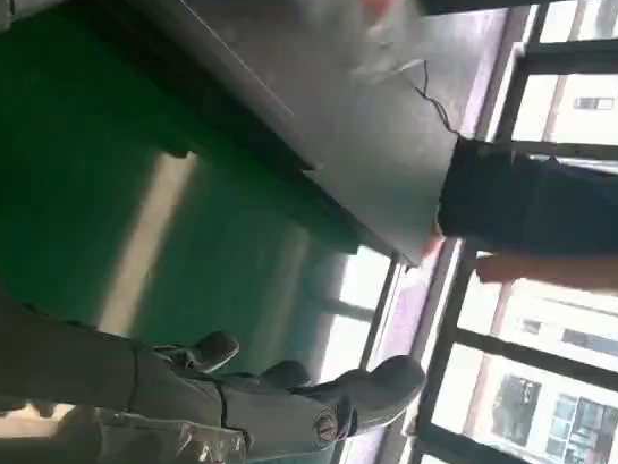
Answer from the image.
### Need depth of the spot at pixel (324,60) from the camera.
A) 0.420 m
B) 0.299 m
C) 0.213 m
A

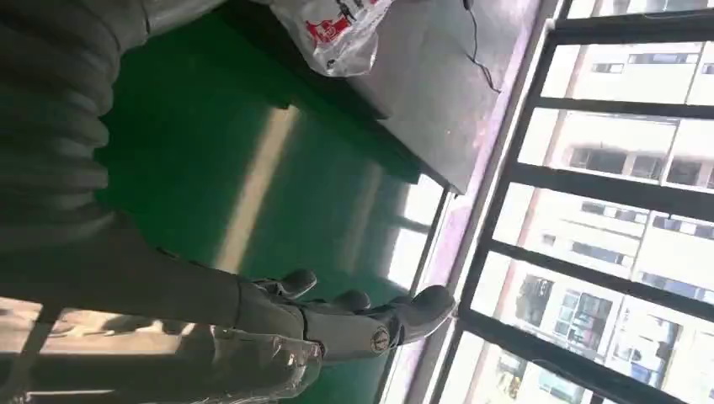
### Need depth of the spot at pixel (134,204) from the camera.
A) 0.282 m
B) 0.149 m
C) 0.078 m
A

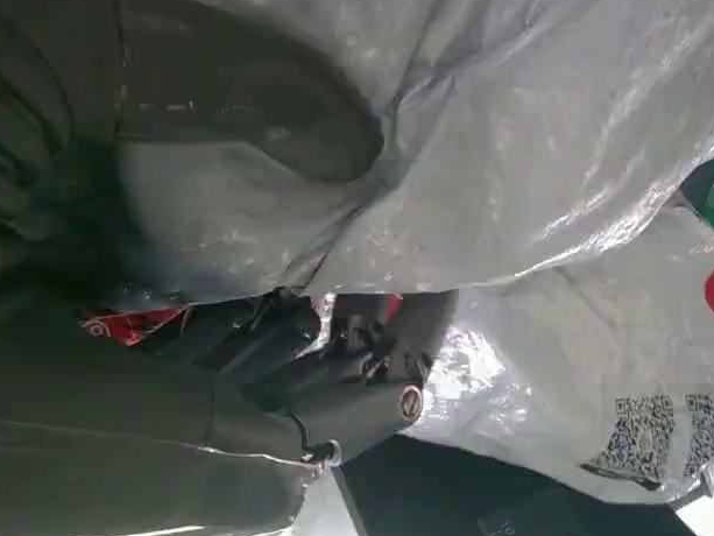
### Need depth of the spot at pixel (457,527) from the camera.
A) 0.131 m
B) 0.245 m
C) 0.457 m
B

